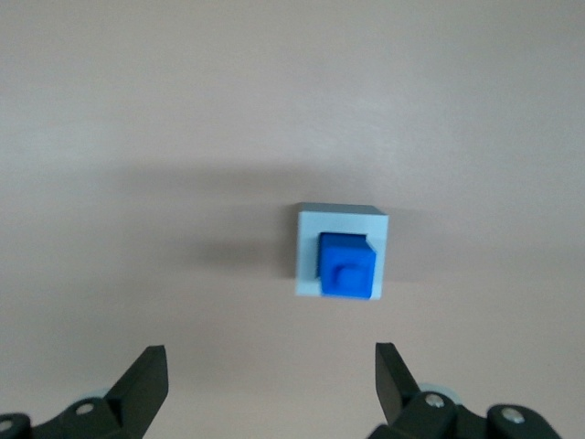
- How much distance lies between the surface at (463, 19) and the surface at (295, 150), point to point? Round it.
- Roughly 24cm in a straight line.
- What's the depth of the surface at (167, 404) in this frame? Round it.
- That's 49cm.
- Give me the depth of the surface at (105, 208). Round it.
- About 44cm from the camera.
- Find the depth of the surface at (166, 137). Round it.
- I'd say 43cm.
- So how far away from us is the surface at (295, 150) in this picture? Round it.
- 43cm from the camera.
